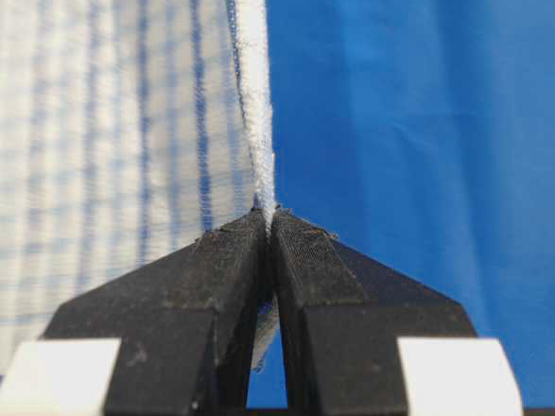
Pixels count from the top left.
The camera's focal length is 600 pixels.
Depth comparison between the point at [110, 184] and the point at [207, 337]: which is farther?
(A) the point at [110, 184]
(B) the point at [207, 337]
A
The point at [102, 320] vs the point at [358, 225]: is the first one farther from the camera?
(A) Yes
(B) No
B
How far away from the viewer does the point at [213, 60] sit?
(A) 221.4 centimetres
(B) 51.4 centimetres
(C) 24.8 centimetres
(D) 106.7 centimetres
C
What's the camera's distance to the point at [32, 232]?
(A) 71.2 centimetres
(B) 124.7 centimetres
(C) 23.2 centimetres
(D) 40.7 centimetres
C
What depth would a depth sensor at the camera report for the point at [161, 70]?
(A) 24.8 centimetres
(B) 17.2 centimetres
A
